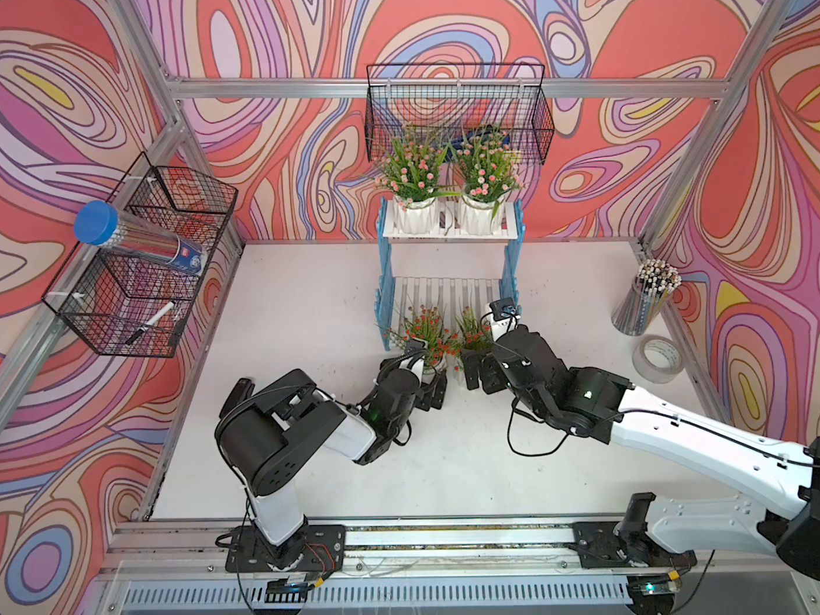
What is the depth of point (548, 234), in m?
1.261
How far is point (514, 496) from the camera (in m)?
0.806
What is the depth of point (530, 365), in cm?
53.3
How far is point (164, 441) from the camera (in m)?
0.915
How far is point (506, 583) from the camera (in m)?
0.716
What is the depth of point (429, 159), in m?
0.774
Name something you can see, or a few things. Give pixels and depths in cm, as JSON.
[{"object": "blue capped clear tube", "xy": [113, 228], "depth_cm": 63.9}, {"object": "white pen in basket", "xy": [140, 331], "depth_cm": 72.5}, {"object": "pencil holder with pencils", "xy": [655, 282], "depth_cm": 90.2}]
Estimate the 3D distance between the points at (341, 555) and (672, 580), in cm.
56.1
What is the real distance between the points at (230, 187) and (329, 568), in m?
0.727
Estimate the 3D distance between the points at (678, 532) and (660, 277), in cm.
49.5
